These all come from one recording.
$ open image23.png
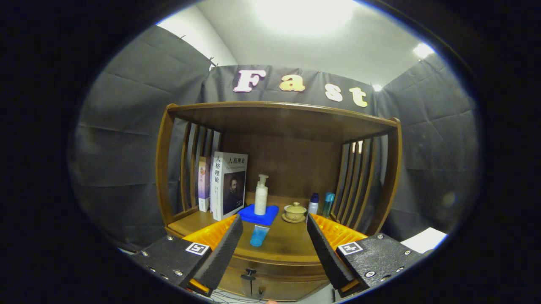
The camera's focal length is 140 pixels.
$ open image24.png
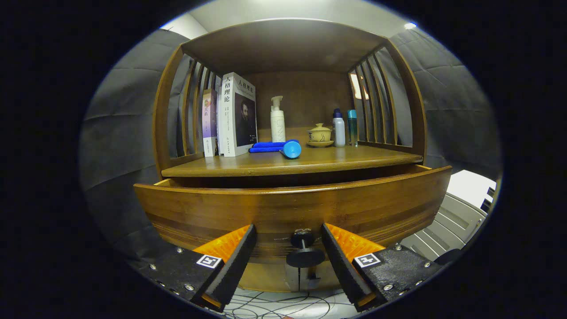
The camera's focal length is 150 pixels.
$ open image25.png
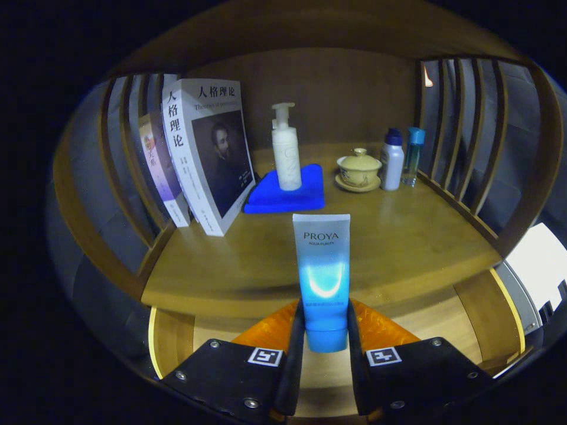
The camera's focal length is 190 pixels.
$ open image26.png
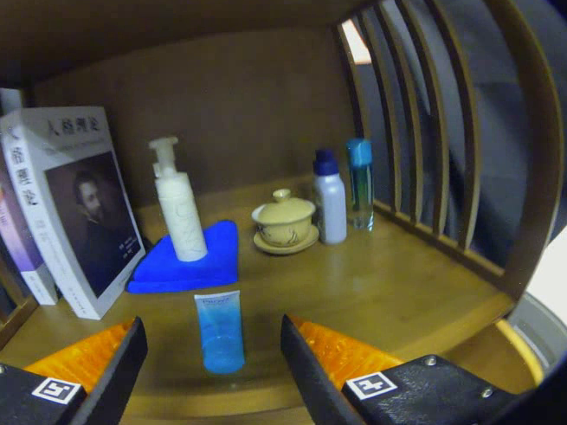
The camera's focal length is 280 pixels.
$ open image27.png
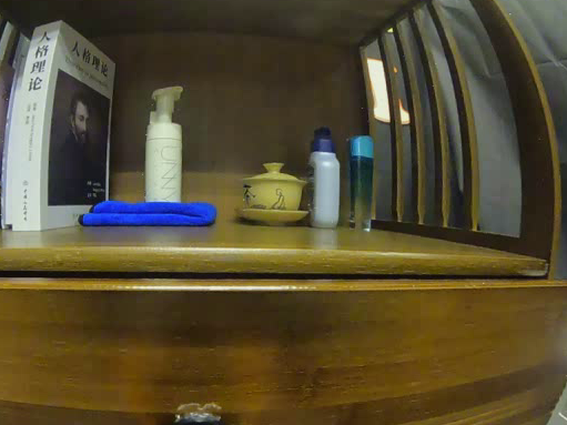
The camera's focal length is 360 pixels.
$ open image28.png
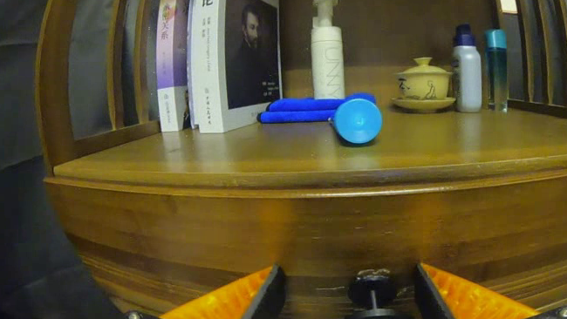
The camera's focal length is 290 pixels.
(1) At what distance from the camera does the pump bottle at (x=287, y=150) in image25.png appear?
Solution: 12.1 in.
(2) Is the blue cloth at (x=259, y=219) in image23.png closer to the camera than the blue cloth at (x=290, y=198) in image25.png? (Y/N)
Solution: N.
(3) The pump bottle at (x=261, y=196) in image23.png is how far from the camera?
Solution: 18.8 in.
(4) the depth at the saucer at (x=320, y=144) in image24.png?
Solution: 16.8 in.
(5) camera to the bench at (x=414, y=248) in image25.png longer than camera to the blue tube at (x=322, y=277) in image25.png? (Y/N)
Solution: Y.
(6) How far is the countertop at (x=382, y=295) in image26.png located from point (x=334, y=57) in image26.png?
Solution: 16.0 in.
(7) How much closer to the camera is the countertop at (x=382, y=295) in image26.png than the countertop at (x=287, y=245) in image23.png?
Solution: 1.7 in.
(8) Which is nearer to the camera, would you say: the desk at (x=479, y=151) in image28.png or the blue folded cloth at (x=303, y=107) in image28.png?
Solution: The desk.
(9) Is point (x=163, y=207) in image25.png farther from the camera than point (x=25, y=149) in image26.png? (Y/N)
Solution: Y.
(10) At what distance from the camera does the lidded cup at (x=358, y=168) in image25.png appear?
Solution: 12.0 in.
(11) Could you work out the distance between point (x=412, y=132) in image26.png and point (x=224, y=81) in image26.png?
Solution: 11.0 in.
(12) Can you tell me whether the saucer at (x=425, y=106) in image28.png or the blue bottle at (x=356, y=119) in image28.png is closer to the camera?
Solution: The blue bottle.
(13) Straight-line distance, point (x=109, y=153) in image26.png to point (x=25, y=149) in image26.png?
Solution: 6.1 in.
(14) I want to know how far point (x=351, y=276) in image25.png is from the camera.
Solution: 7.7 in.
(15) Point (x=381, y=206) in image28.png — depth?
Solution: 5.1 in.
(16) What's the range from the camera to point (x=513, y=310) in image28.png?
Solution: 2.7 in.
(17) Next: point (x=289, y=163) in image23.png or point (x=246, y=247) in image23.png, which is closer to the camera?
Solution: Point (x=246, y=247) in image23.png.
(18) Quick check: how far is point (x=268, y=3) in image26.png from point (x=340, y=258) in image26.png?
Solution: 14.8 in.
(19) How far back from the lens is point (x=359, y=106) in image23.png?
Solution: 42.8 in.
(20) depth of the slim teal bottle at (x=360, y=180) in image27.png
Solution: 19.1 in.
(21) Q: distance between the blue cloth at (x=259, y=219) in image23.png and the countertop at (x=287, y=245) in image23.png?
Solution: 6.1 in.
